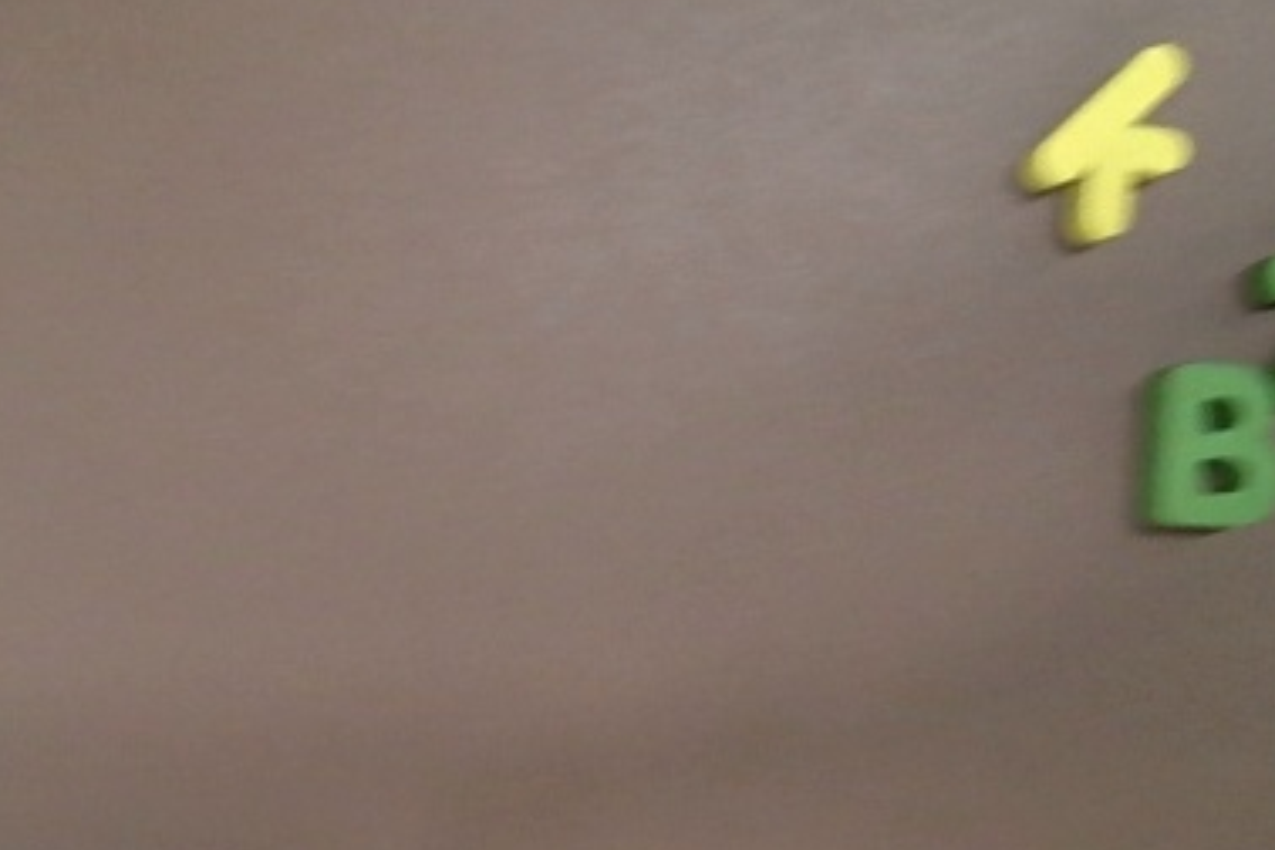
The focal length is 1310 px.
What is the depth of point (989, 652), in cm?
25.5
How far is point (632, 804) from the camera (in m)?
0.25
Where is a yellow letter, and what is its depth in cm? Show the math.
Pixel: (1108, 146)
Edges: (1086, 103), (1156, 181)
Apparent size = √((1156 - 1086)² + (181 - 103)²) = 105 px
Physical size ≈ 2.0 cm
Distance = focal length · physical size / apparent size = 1310 · 2.0 / 105 = 25.0 cm
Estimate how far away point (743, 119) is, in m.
0.24
